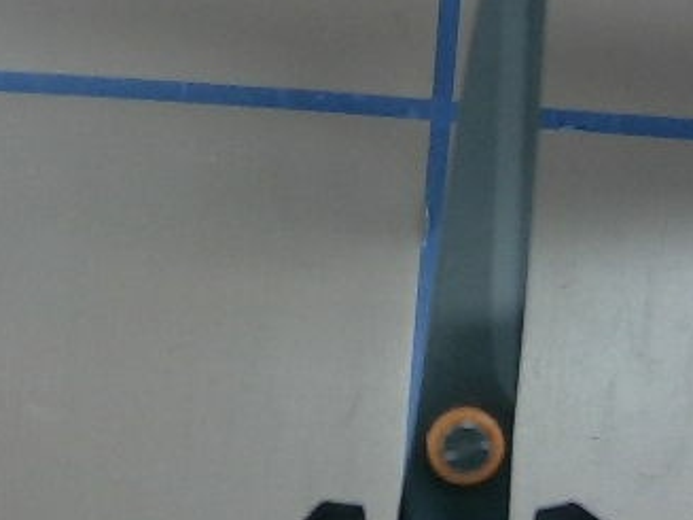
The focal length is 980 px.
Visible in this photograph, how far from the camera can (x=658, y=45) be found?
44.7 cm

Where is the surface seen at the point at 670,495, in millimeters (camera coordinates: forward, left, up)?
(484, -158, -114)

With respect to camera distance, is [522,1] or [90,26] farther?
[90,26]

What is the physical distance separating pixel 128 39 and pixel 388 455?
0.236 meters

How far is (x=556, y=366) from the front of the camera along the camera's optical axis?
47.5 cm

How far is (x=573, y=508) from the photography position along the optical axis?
0.151 metres

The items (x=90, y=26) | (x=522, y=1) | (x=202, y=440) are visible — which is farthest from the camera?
(x=202, y=440)

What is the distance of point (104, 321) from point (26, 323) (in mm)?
39

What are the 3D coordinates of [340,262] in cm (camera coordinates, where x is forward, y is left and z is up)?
(47.2, 0.3, -0.1)

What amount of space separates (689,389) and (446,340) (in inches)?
14.43

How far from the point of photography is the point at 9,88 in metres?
0.466

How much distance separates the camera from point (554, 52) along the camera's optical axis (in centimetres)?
45.0

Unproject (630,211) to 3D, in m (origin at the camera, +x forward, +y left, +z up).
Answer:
(0.460, -0.134, 0.023)

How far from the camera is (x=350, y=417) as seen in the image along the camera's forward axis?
48.5 centimetres

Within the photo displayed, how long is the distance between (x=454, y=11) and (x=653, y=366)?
0.194 metres

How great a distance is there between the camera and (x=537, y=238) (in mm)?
465

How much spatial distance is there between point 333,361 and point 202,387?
0.066 metres

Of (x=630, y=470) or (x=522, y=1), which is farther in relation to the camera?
(x=630, y=470)

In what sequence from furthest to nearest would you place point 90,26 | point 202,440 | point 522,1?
point 202,440 → point 90,26 → point 522,1

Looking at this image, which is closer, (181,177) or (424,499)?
(424,499)

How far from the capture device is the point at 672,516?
485 mm

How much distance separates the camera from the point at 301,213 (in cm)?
46.9

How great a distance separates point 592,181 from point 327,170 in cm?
12.5
